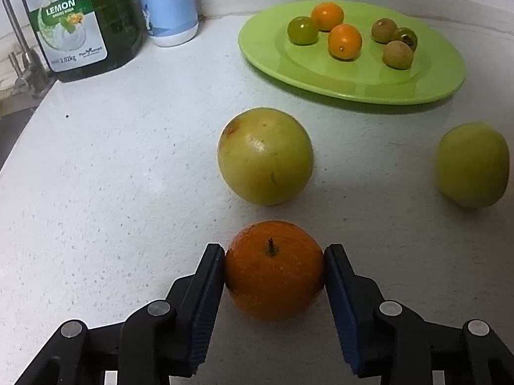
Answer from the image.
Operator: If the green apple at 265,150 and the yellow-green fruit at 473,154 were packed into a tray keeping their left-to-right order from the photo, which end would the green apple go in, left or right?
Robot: left
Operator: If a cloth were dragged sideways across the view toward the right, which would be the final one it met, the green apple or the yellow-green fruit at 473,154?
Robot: the yellow-green fruit
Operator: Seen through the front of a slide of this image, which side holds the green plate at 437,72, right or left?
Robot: right
